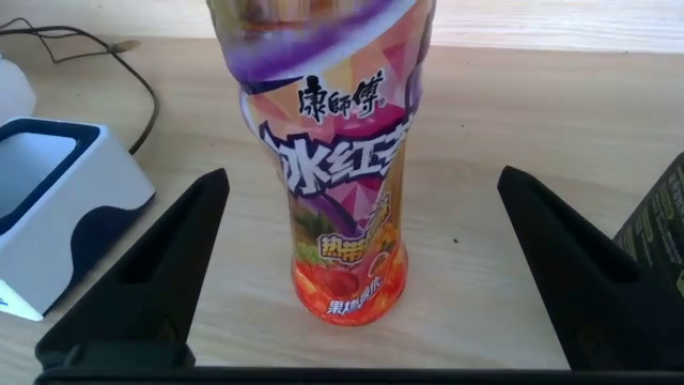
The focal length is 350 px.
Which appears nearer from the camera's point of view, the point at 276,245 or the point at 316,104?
the point at 316,104

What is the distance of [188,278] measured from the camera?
0.090 m

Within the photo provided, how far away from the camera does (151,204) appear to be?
272mm

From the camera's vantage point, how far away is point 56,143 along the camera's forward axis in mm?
228

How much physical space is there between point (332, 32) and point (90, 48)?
0.574 m

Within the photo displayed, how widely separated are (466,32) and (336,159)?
0.355m

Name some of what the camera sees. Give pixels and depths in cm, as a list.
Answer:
- bottle (337, 193): 11.6 cm

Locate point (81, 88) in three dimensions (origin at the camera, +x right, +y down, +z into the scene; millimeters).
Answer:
(-315, -127, 424)

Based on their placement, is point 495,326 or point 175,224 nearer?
point 175,224

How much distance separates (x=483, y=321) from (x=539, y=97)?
222 mm

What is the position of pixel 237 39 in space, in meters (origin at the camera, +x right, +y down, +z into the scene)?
(-0.025, -0.037, 0.085)

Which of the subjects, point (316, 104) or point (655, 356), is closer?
point (655, 356)

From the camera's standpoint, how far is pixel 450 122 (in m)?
0.302

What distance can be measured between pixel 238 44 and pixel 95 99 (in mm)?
414

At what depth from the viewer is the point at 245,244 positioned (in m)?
0.234

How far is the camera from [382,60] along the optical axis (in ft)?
0.279

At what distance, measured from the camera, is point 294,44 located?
8.0cm

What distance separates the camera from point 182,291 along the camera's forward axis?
0.284 ft
